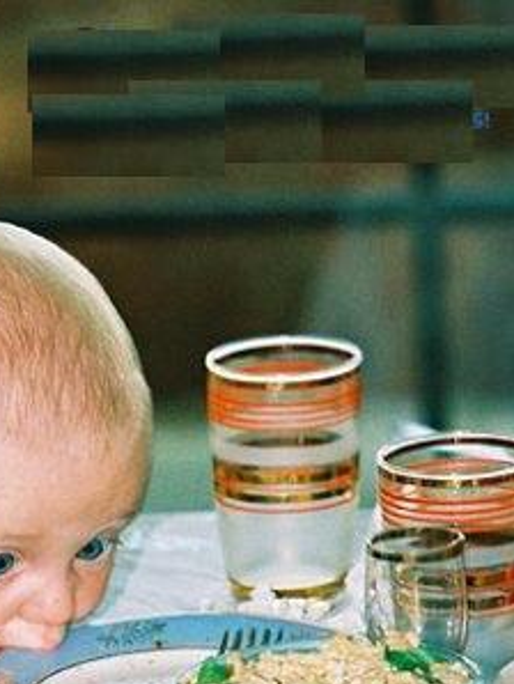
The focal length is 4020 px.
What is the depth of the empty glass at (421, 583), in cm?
167.2
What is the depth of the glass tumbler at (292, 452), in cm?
187.6
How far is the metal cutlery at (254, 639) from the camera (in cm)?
178.3
